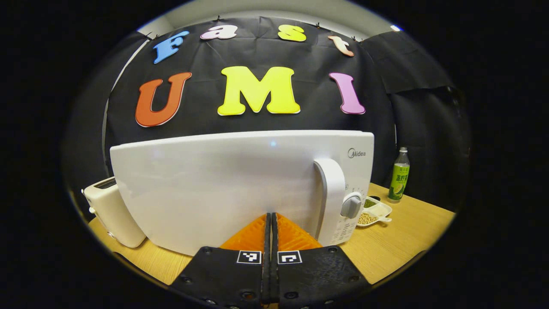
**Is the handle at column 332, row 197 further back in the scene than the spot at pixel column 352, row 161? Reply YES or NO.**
NO.

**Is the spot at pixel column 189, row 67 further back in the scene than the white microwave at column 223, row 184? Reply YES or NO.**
YES.

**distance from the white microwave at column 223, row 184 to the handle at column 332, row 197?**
I get 11.1 cm.

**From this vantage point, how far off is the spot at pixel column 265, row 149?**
The camera is 13.2 cm from the spot at pixel column 265, row 149.

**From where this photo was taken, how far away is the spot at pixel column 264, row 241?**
Somewhere near 8.7 cm.

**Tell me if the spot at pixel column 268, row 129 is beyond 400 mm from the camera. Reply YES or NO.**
YES.

